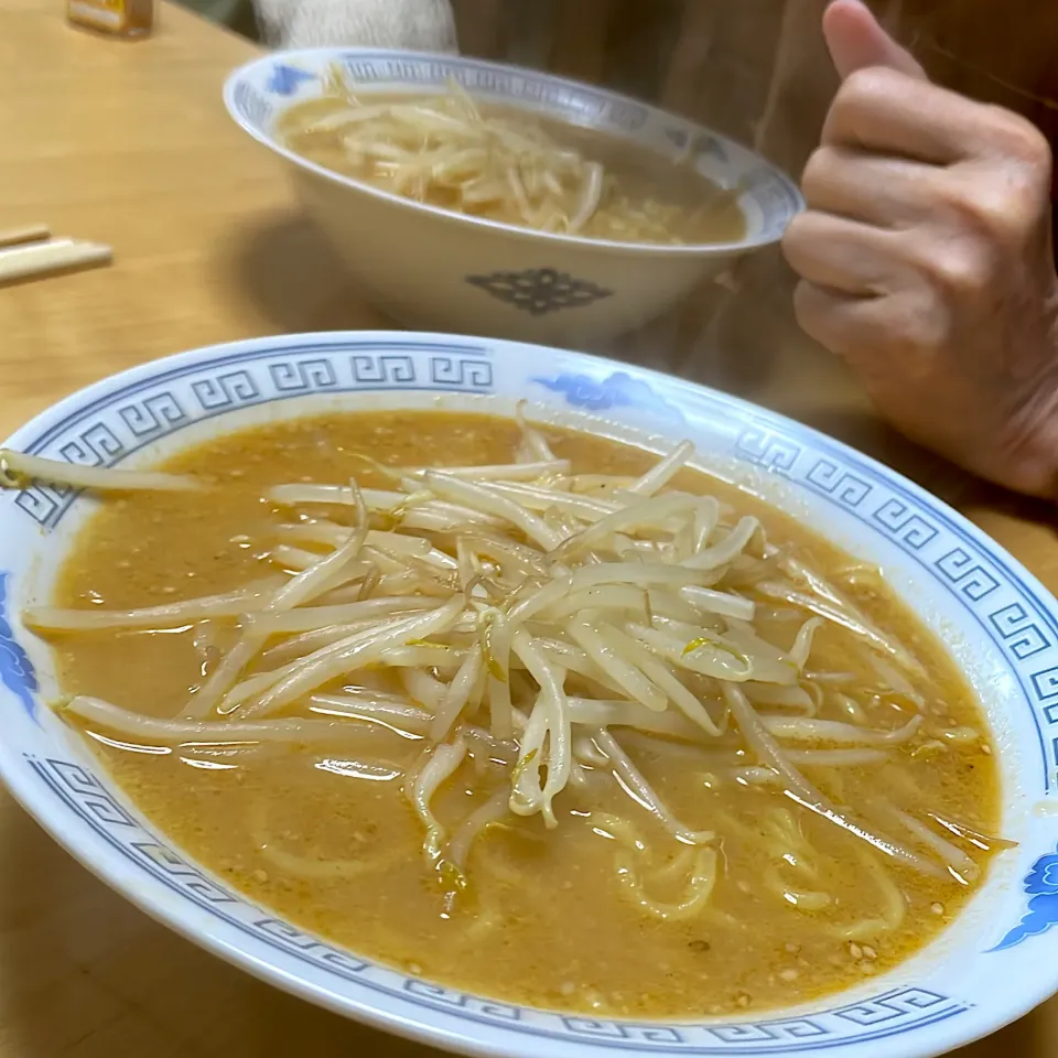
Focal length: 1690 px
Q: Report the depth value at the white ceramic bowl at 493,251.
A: 59.1 cm
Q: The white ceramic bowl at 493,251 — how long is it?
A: 20.5 cm
